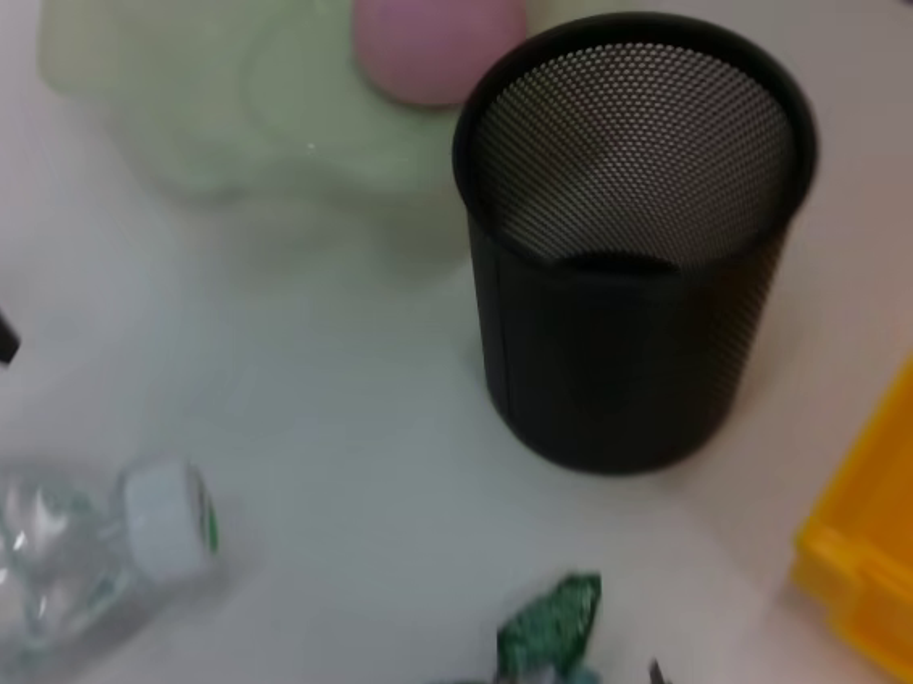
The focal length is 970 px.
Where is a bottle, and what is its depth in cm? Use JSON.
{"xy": [4, 563], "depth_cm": 25.8}
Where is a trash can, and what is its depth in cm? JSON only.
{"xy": [634, 149], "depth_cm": 26.9}
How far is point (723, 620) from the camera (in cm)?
27.1
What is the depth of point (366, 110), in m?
0.37
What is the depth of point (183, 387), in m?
0.33
